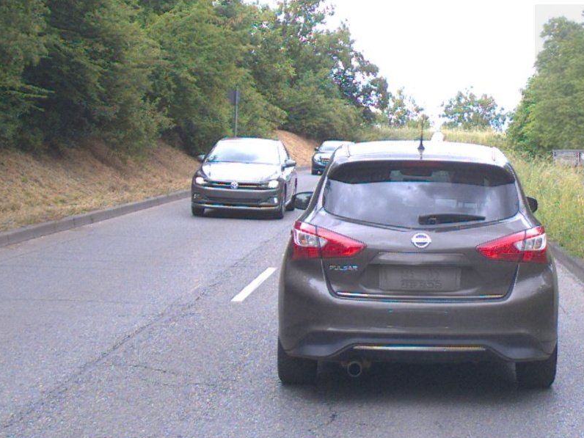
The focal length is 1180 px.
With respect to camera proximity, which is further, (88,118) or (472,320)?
(88,118)

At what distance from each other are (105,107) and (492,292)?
70.7ft

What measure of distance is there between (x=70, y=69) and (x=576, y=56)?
10896mm

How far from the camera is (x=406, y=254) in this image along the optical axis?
272 inches

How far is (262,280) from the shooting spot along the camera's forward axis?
43.2ft

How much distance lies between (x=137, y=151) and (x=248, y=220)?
9825 millimetres

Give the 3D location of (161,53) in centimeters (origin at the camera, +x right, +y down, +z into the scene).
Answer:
(-327, -401, 3062)

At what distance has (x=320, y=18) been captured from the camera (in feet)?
260

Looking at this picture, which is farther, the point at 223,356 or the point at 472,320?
the point at 223,356

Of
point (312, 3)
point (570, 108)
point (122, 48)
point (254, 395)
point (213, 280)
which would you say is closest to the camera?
point (254, 395)

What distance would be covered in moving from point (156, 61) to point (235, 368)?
76.1 ft

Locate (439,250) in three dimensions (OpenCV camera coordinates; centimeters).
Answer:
(85, 18, 687)

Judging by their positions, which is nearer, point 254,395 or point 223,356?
point 254,395

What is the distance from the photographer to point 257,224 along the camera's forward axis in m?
21.2

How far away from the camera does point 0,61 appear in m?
18.1

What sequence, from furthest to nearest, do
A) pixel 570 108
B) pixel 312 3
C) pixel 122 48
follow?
1. pixel 312 3
2. pixel 122 48
3. pixel 570 108

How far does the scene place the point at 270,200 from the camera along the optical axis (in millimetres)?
22847

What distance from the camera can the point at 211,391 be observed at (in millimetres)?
7441

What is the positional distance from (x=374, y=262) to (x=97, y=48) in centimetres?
2365

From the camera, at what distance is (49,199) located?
929 inches

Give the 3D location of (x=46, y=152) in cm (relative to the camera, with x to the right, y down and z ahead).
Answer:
(-558, -149, 2821)

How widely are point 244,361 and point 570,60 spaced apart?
14.7m

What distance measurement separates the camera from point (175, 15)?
36.3m
